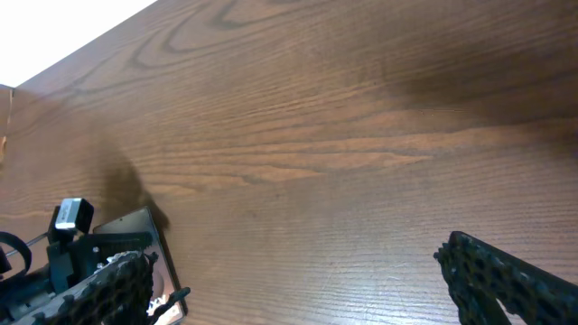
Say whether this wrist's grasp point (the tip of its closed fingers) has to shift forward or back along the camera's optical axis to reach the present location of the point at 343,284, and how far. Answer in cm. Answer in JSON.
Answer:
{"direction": "forward", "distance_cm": 18.3}

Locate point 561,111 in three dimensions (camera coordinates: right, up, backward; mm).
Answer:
(210, 38, -222)

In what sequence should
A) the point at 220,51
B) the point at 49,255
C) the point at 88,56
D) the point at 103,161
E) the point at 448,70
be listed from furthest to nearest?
the point at 88,56, the point at 103,161, the point at 220,51, the point at 49,255, the point at 448,70

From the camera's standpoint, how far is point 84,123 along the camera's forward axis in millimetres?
560

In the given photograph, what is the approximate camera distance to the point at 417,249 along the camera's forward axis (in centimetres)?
25.2

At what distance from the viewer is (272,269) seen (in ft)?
1.037

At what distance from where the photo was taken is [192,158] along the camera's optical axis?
403 millimetres

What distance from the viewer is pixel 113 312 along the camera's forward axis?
0.077 m

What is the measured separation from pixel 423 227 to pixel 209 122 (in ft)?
0.946

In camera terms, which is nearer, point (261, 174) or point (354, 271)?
point (354, 271)

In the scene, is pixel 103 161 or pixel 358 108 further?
pixel 103 161

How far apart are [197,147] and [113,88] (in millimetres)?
259

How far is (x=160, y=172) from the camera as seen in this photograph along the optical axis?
0.430 meters

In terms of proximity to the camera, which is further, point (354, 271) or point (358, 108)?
point (358, 108)

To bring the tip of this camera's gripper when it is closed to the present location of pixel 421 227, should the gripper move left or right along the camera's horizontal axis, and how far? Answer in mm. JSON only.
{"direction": "right", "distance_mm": 117}

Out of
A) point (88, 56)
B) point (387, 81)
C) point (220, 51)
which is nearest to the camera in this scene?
point (387, 81)

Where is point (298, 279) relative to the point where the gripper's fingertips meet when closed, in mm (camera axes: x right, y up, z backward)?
(13, -87, -205)

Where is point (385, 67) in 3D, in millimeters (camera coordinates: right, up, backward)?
(99, 94, -294)

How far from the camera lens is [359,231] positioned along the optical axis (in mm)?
278

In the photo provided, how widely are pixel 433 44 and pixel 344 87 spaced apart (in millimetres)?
91

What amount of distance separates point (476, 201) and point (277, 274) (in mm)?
201

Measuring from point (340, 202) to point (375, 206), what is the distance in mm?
34

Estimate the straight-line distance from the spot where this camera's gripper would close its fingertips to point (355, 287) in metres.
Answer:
0.206

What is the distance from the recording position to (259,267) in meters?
0.324

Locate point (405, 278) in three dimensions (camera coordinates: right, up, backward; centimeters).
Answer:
(10.4, -10.2, -25.3)

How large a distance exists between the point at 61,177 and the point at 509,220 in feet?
2.302

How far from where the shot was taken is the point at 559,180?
0.707 feet
